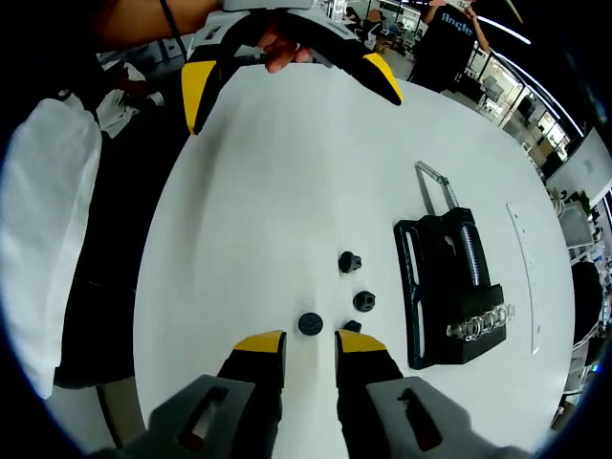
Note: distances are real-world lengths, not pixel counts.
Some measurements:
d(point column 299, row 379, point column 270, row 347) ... 3 inches
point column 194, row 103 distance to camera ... 3 inches
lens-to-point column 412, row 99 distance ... 14 inches
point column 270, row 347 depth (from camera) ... 3 inches
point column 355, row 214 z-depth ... 8 inches
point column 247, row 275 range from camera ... 7 inches
